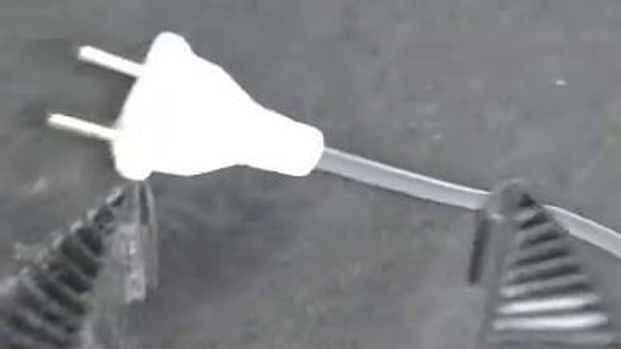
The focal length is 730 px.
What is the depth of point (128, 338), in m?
0.15
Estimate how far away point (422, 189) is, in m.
0.16
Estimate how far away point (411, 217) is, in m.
0.17
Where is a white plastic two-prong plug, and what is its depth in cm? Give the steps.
Location: (190, 123)
Edge pixels: (151, 174), (222, 70)
Apparent span = √((222 - 151)² + (174 - 70)²) = 126 px
Physical span ≈ 2.3 cm
Depth = focal length · physical span / apparent span = 730 · 2.3 / 126 = 13.3 cm
